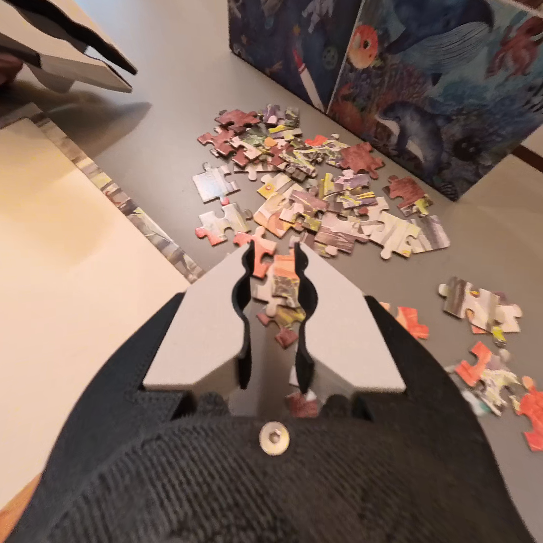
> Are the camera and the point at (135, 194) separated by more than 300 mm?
No
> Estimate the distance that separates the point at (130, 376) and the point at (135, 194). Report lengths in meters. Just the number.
0.192
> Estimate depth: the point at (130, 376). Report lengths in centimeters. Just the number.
6.7
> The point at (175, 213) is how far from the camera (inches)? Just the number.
8.2
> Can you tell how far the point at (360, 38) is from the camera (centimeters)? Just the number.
19.4
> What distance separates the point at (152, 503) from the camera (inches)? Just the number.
1.7
